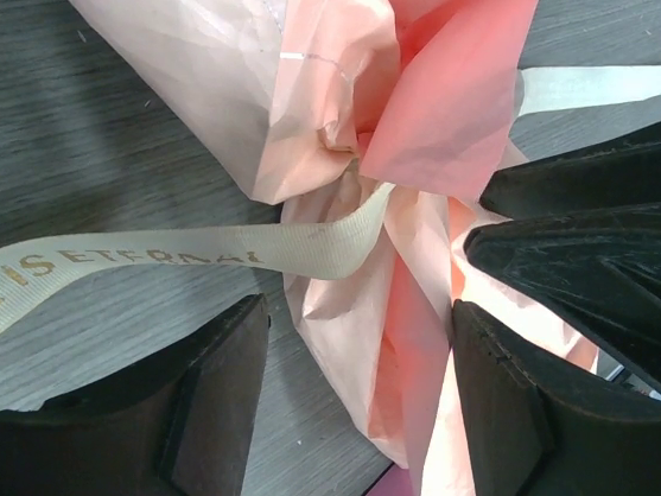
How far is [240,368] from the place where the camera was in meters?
0.117

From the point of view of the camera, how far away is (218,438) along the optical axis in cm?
10.1

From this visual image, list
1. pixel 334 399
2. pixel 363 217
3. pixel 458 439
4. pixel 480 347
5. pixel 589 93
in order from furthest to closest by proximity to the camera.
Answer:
pixel 589 93 > pixel 334 399 > pixel 458 439 > pixel 363 217 > pixel 480 347

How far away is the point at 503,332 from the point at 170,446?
0.228 feet

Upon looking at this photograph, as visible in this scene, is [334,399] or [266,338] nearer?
[266,338]

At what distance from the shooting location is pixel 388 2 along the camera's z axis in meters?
0.129

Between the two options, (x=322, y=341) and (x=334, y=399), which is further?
(x=334, y=399)

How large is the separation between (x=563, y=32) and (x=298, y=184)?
0.226m

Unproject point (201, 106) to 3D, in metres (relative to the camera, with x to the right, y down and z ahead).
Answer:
(-0.027, -0.030, 0.110)

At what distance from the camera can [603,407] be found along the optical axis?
0.066 m

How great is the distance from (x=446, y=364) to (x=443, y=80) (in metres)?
0.087

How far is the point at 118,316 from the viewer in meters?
0.182

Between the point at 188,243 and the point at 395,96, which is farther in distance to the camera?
the point at 188,243

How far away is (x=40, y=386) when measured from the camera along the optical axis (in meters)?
0.174

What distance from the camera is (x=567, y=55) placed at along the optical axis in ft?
0.940

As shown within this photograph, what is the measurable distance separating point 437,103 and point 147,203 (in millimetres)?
105

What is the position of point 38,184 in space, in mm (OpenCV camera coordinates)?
(-85, -19, 155)

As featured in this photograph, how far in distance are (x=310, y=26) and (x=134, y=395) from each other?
0.253ft

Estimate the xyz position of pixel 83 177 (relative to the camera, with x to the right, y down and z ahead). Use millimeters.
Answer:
(-75, -22, 161)

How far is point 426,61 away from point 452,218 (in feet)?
0.201

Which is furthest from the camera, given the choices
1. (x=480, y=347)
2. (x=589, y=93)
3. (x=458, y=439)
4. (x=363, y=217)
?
(x=589, y=93)

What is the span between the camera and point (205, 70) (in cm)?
10.3

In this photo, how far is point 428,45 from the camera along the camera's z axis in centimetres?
12.1
